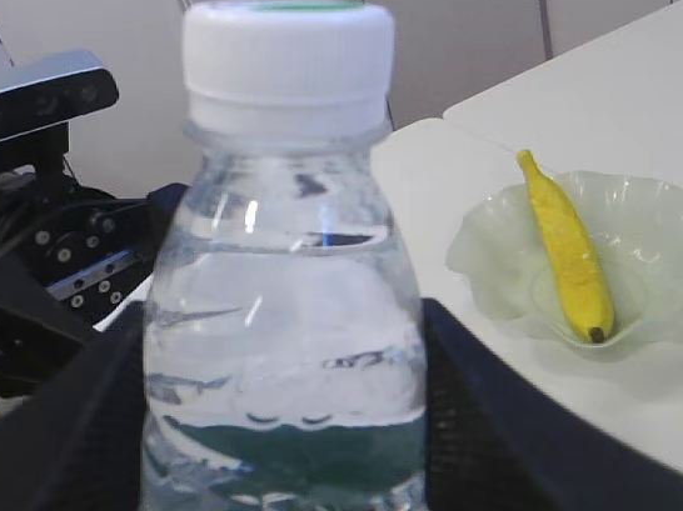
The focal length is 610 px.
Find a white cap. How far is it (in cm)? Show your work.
Position in the image: (287, 70)
Opposite edges: (184, 69), (390, 69)
Size in pixels = 390 - 184 = 206 px
Real size ~ 3.1 cm
Depth = focal length * real size / size in pixels = 610 * 3.1 / 206 = 9.2 cm
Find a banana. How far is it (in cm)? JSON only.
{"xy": [581, 285], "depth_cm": 50.9}
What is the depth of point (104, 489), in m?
0.084
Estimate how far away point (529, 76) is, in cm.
97.4
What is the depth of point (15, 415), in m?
0.080
